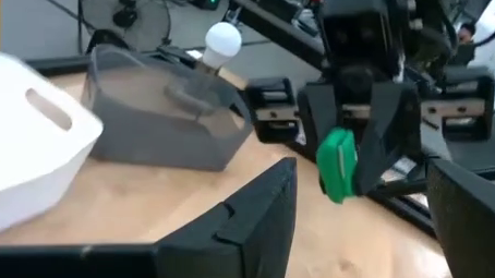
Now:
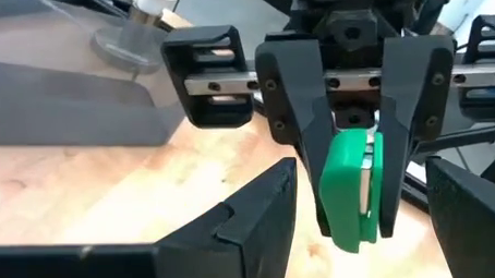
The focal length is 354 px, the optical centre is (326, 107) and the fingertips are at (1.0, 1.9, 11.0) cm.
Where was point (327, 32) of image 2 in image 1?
[341, 80]
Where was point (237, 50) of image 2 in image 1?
[288, 92]
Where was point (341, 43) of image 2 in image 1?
[349, 87]
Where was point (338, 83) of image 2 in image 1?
[350, 113]
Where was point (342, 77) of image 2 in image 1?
[353, 109]
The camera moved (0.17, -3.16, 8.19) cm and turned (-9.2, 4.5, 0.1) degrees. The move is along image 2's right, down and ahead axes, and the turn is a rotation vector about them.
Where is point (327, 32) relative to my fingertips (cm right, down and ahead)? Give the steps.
Match in image 1: (341, 80)
Lens distortion: too large to triangulate
Depth by eye ≈ 17.3 cm
Right of the camera = (x - centre x) × depth / focal length = (327 - 326) × 17.3 / 354 = 0.0 cm
Down from the camera = (y - centre y) × depth / focal length = (32 - 107) × 17.3 / 354 = -3.7 cm
Offset = (right, down, depth) - fingertips = (0.0, -3.7, 17.3) - (1.0, 1.9, 11.0) = (-1.0, -5.6, 6.3) cm
Between the fingers? no
